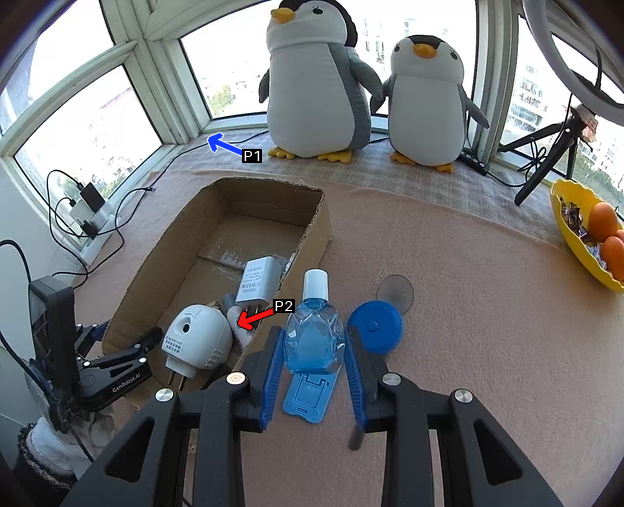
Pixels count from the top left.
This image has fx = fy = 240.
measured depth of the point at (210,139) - 51cm
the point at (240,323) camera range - 21cm
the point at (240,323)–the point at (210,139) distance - 53cm
